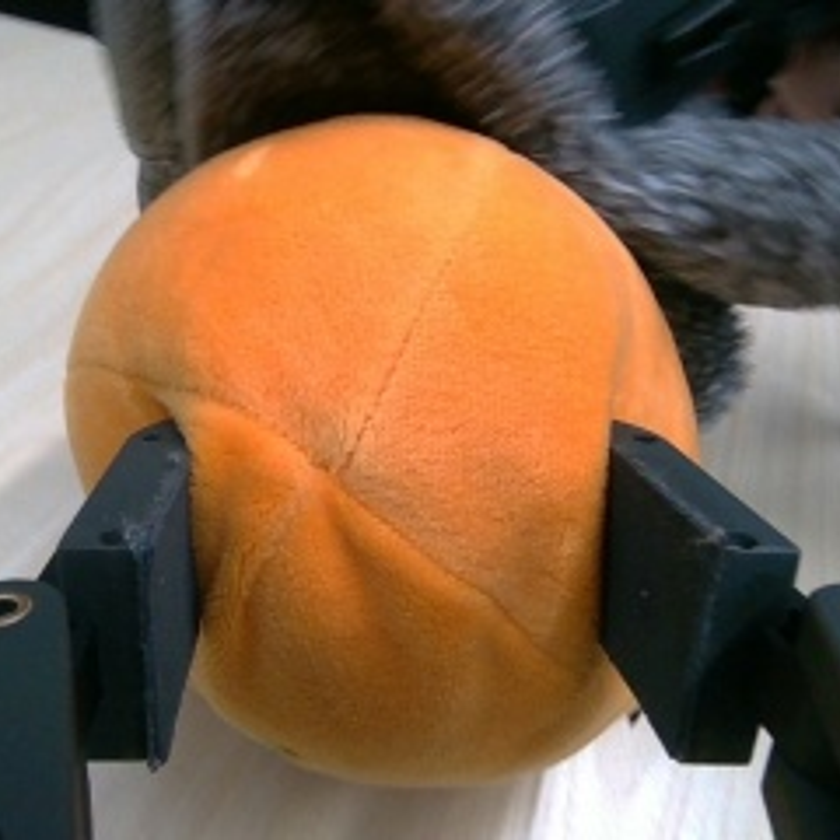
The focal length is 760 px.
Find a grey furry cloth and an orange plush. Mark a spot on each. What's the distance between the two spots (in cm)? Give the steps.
Grey furry cloth: pixel (768, 211), depth ~ 12.0 cm
Orange plush: pixel (369, 306), depth ~ 8.7 cm
Gap across the image ~ 6.8 cm
Depth gap = 12.0 - 8.7 = 3.3 cm
Total distance = sqrt(gap across the image**2 + depth gap**2) = sqrt(6.8**2 + 3.3**2) = 7.6 cm
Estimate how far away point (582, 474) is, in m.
0.087
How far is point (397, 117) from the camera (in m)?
0.123
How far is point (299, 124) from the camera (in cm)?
12.9
